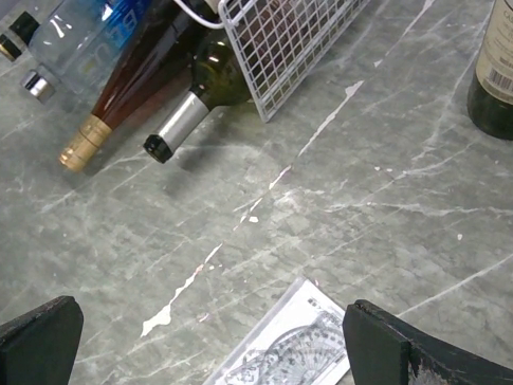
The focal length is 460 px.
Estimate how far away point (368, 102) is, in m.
0.442
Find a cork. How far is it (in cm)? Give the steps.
Position in the image: (94, 131)
Endpoints: (67, 168), (101, 120)
Apparent size = sqrt((101 - 67)^2 + (168 - 120)^2) = 59 px
Real size ≈ 6.1 cm
Depth = focal length * real size / apparent size = 460 * 6.1 / 59 = 47.6 cm
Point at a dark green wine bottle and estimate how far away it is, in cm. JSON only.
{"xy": [219, 89], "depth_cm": 43.6}
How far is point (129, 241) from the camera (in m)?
0.468
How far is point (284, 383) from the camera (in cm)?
37.6
